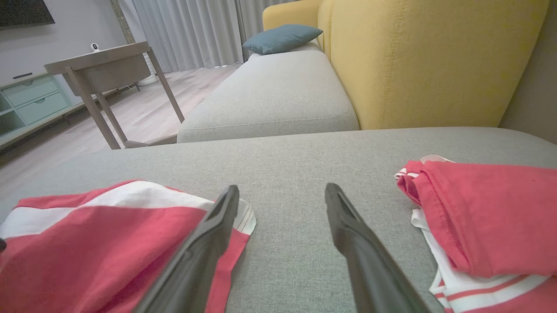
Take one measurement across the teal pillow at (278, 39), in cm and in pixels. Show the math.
Physical span ≈ 50.4 cm
Endpoints: (250, 49), (315, 28)
Span in pixels = √((315 − 250)² + (49 − 28)²) = 68 px
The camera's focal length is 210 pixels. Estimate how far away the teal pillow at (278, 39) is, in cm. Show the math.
Distance = focal length × physical span / span in pixels = 210 × 50.4 / 68 = 155.6 cm
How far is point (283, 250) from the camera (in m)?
0.217
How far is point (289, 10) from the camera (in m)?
2.318
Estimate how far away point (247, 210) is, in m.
0.260
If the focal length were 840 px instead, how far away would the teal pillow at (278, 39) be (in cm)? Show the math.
Distance = focal length × physical span / span in pixels = 840 × 50.4 / 68 = 622.6 cm
